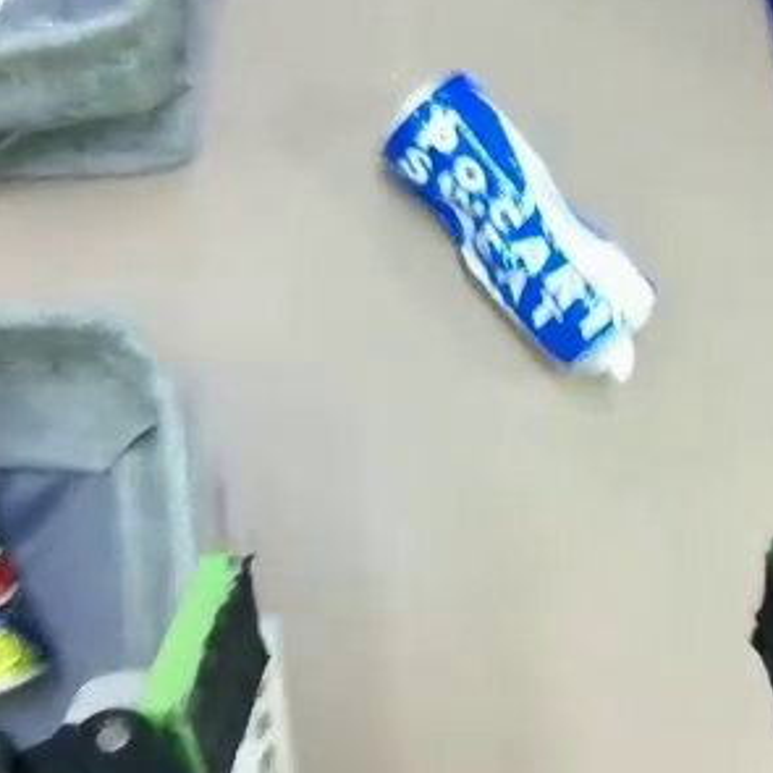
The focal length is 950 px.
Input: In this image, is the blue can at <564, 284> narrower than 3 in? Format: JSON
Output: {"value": true}
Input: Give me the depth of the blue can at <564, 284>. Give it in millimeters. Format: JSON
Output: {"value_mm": 373}
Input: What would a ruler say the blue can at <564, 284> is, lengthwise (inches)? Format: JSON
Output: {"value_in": 5.4}
